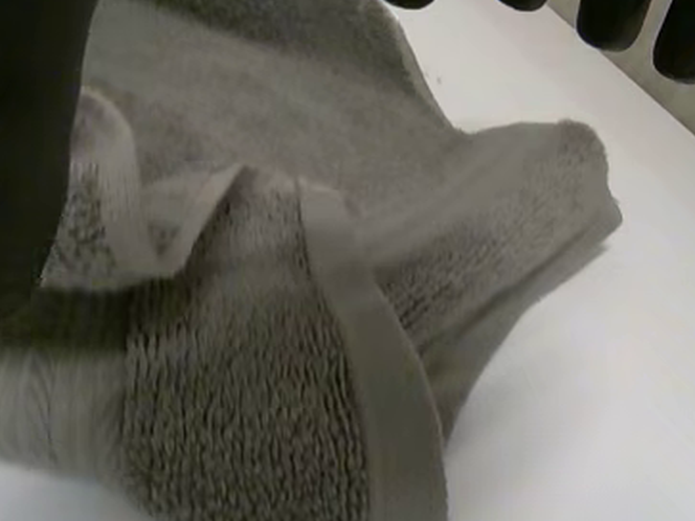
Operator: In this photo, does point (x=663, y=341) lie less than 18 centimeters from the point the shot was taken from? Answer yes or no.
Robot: no
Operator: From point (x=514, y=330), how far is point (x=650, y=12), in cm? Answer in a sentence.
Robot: The estimated distance from point (x=650, y=12) to point (x=514, y=330) is 45.1 centimeters.
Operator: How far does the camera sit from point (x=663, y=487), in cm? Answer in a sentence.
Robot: Point (x=663, y=487) sits 32.9 centimeters from the camera.
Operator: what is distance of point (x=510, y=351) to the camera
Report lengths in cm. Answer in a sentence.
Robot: In this image, the depth of point (x=510, y=351) is roughly 34.6 centimeters.
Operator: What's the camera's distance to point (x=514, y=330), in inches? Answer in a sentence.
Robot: In this image, the depth of point (x=514, y=330) is roughly 14.0 inches.
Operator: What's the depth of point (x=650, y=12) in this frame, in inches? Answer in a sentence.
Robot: From where the picture was taken, point (x=650, y=12) is about 26.2 inches away.
